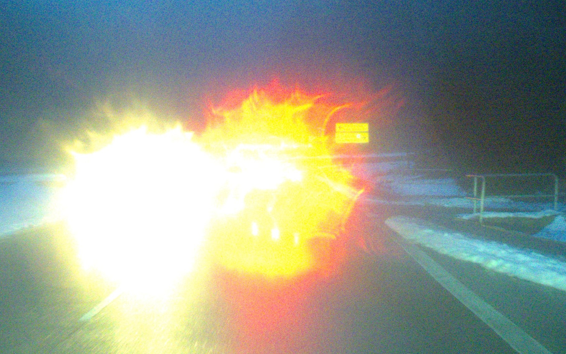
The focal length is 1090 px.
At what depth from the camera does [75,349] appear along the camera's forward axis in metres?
8.72

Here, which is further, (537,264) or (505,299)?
(537,264)

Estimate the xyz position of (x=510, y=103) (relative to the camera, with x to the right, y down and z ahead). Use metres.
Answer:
(7.22, -2.32, 34.47)

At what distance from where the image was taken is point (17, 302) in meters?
12.3

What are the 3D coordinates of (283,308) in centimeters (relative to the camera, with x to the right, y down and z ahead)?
(1, 138, 1148)

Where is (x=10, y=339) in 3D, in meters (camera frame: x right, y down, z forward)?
(-2.36, 1.40, 9.42)

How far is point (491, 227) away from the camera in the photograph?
22.3 meters

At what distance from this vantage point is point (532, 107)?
112 ft

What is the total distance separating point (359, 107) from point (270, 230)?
1593 inches

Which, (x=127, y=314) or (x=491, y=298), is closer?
(x=127, y=314)

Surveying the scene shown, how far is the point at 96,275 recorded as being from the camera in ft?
49.0

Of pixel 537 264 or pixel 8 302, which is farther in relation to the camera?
pixel 537 264

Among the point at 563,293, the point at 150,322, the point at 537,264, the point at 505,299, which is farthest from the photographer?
the point at 537,264

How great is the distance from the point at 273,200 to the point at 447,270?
18030mm

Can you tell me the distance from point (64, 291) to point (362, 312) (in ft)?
13.3

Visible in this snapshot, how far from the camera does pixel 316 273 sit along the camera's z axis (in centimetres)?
1460

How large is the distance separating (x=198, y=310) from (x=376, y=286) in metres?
61.9

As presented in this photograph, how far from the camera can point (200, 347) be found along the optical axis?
9.12 m

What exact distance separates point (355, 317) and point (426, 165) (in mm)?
45045

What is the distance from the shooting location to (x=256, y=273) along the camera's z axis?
14.9 m

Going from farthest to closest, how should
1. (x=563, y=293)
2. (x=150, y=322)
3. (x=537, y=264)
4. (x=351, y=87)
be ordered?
(x=351, y=87), (x=537, y=264), (x=563, y=293), (x=150, y=322)

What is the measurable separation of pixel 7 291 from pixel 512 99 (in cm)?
2386

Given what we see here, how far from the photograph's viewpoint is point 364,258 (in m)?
72.8
